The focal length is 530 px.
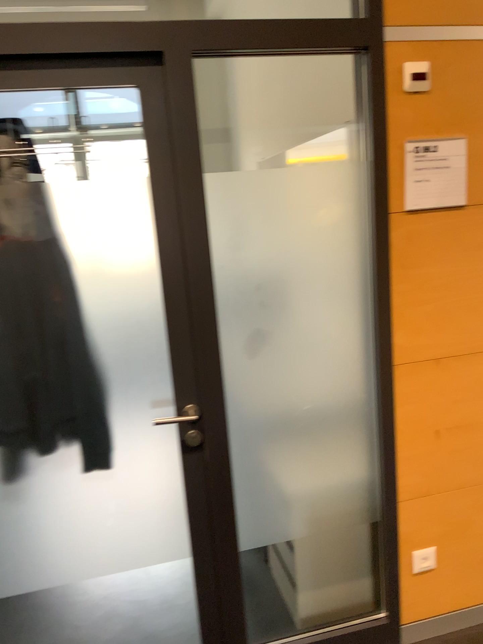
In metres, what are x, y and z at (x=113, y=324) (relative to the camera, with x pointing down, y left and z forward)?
(0.03, 0.38, 1.58)

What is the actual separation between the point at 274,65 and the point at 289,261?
2.47 m

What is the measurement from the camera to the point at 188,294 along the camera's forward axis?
5.17ft

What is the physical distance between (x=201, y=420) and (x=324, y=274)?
23.6 inches

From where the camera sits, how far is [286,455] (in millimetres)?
1782

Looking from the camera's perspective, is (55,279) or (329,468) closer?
(55,279)

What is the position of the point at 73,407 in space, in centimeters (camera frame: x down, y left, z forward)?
(28, 51, 162)

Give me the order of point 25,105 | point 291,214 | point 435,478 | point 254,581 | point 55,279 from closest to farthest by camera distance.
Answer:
point 25,105, point 55,279, point 291,214, point 435,478, point 254,581

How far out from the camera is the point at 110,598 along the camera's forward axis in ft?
7.72

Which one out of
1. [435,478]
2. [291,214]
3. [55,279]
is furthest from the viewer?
[435,478]

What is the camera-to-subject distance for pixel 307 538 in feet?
6.52

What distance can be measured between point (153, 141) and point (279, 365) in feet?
2.54

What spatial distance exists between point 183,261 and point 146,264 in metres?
0.11

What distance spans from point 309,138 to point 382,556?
243cm

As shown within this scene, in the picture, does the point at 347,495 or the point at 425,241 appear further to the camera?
the point at 347,495

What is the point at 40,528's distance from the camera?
1634 millimetres

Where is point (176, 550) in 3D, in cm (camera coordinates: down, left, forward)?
(78, 21, 176)

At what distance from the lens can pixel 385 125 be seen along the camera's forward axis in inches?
64.8

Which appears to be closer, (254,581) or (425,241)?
(425,241)

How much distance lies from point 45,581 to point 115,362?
719 millimetres

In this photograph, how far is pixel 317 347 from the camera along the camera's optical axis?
1.73 meters

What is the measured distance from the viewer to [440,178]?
1.71 m

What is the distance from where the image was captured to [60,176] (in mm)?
1485
